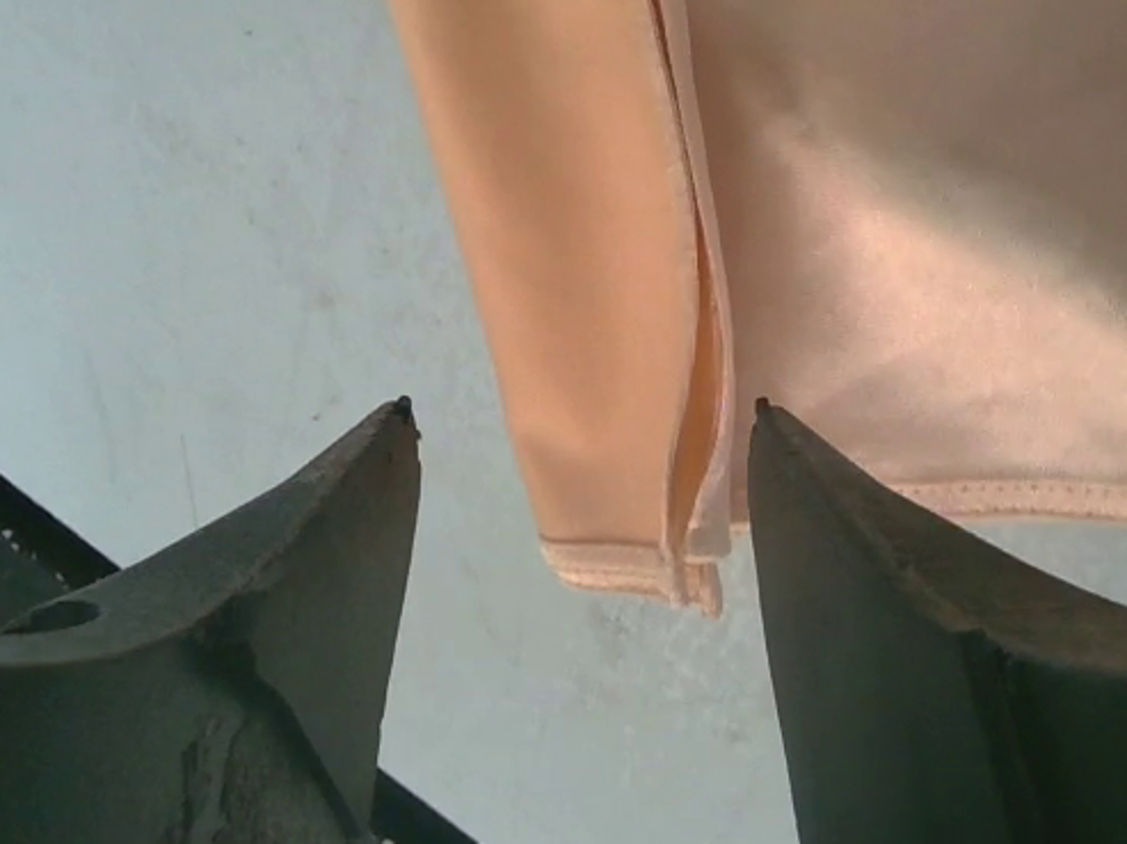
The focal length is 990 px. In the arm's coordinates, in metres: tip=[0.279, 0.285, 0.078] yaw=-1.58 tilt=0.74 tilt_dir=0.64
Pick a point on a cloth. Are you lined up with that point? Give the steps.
Cloth: pixel (922, 49)
Where the gripper would land, going straight down: (720, 316)
Offset right in the image ≈ 0.033 m
Offset up in the image ≈ 0.052 m
Image right, in the arm's axes = (cos(yaw), sin(yaw)) = (cos(-1.58), sin(-1.58)) = (-0.009, -1.000)
Image up, in the arm's axes = (-sin(yaw), cos(yaw)) = (1.000, -0.009)
Move = offset right × image right + offset up × image up = 0.033 × (-0.009, -1.000) + 0.052 × (1.000, -0.009) = (0.052, -0.033) m
New position = tip + move = (0.279, 0.285) + (0.052, -0.033) = (0.331, 0.252) m
Distance to move = √(0.052² + (-0.033)²) = 0.062 m
Lined up (within 0.02 m)? 0.062 ≥ 0.02, so no
